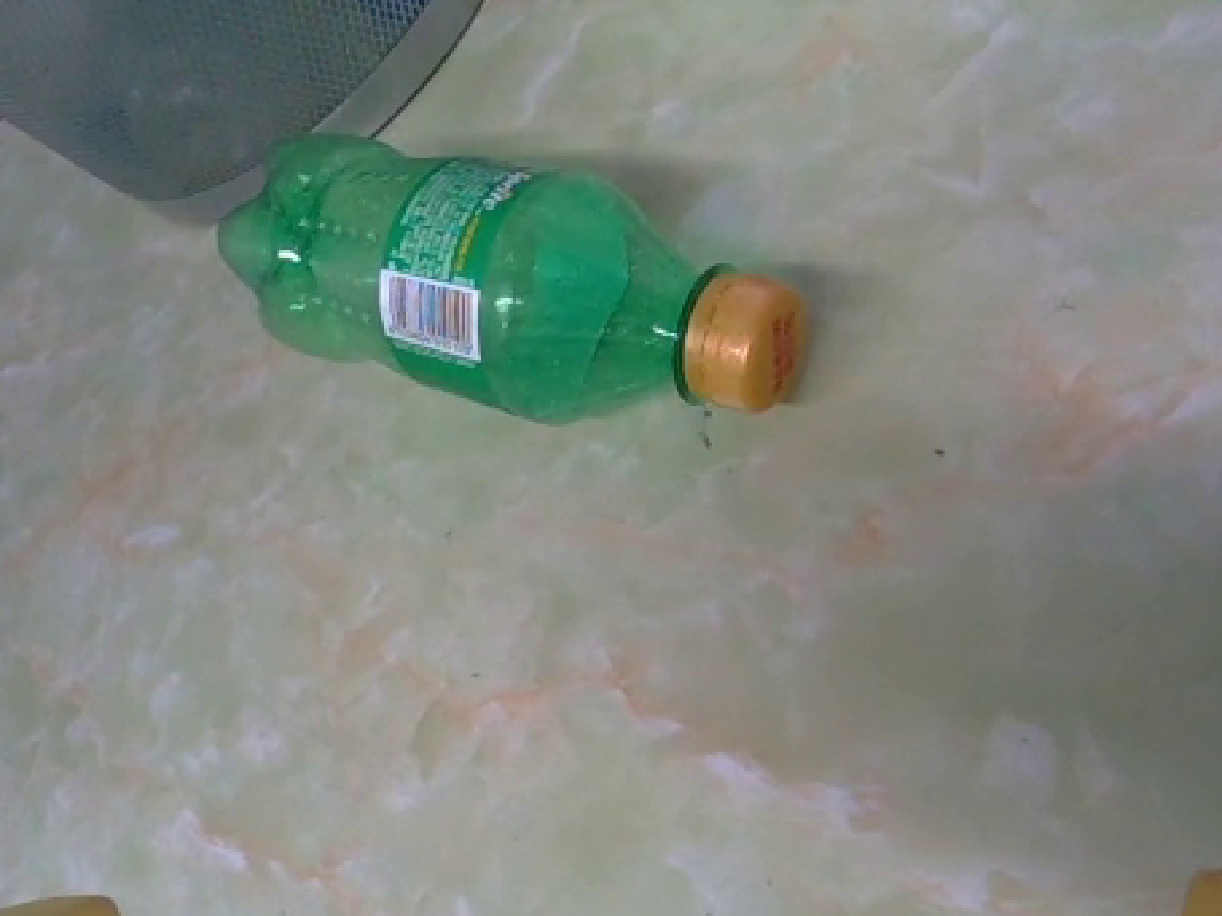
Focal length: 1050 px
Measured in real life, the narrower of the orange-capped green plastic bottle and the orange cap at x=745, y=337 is the orange cap.
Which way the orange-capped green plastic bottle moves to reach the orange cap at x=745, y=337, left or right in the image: right.
